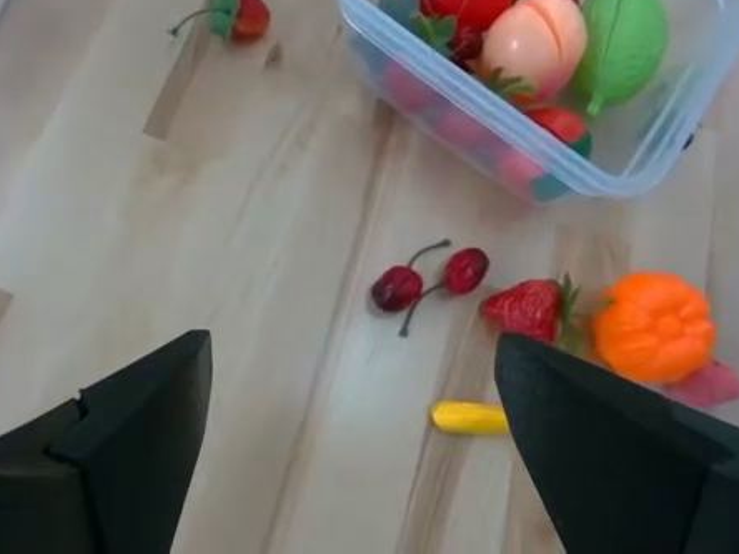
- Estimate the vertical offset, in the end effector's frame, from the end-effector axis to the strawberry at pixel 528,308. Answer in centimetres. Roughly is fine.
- 5 cm down
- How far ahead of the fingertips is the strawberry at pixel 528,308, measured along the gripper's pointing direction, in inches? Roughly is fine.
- Approximately 5 in
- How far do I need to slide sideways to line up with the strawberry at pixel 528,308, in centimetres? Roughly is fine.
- 9 cm right
